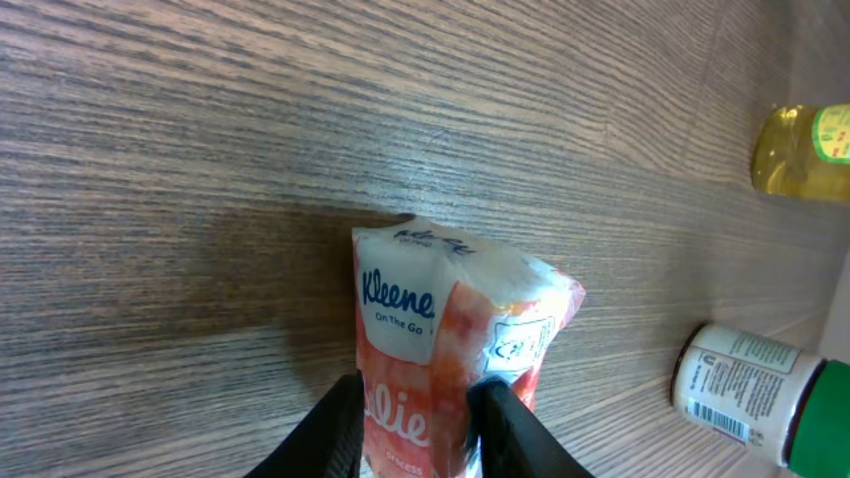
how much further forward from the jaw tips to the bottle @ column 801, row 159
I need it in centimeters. ~18.5 cm
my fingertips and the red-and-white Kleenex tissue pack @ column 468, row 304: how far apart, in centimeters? ~2.8 cm
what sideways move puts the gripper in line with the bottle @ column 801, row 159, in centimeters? right by 22.9 cm
